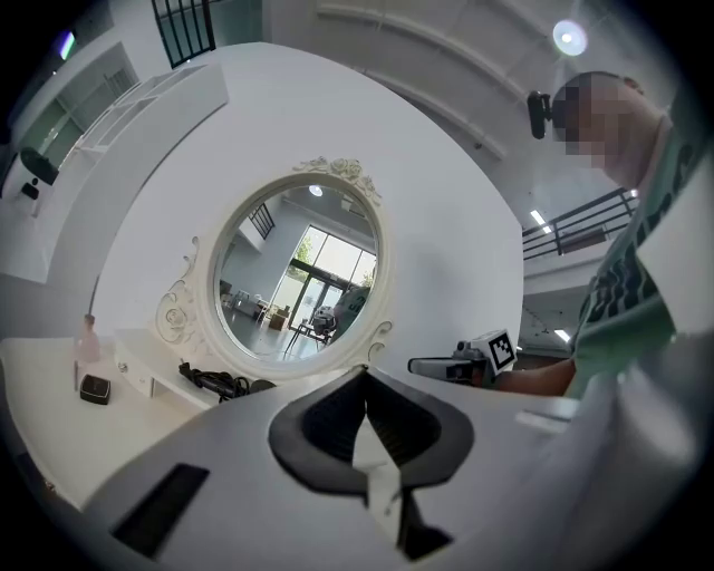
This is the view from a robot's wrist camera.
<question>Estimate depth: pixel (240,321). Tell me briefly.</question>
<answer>Pixel (240,321) sits about 40.6 cm away.</answer>
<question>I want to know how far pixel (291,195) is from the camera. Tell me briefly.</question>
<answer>The camera is 49.5 cm from pixel (291,195).</answer>
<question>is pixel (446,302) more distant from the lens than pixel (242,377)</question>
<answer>yep</answer>
